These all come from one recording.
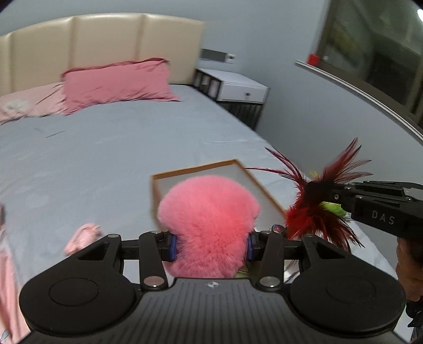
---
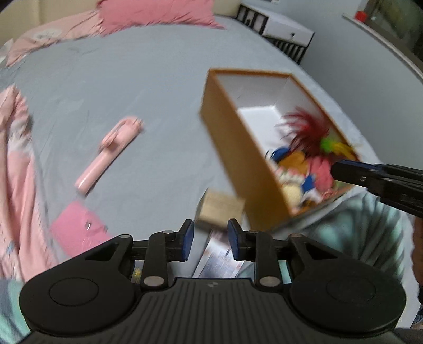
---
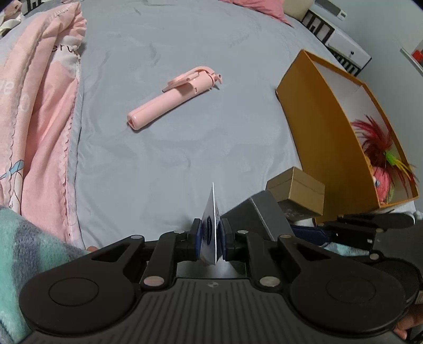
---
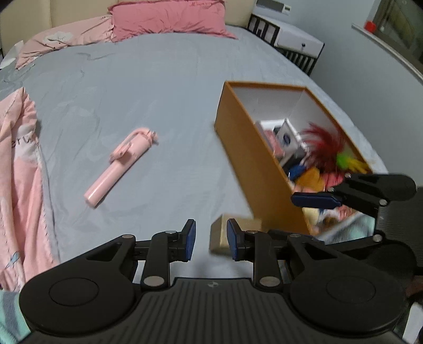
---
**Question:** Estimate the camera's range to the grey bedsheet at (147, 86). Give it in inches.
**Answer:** 19.9 in

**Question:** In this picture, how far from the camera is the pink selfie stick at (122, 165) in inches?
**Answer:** 12.8 in

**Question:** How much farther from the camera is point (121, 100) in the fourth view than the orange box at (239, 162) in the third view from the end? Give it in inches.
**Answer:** 5.9 in

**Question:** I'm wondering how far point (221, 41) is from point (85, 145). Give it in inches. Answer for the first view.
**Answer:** 55.9 in

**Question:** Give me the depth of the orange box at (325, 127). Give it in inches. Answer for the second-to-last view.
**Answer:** 10.0 in

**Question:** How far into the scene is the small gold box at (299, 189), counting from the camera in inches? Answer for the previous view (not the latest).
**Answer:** 8.5 in

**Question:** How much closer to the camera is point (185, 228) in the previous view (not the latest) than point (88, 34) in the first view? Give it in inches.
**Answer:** 23.5 in

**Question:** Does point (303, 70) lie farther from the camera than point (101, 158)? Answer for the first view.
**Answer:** Yes

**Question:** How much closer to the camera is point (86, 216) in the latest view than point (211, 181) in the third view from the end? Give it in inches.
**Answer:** 3.2 in

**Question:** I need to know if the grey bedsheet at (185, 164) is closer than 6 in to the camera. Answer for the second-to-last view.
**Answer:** No

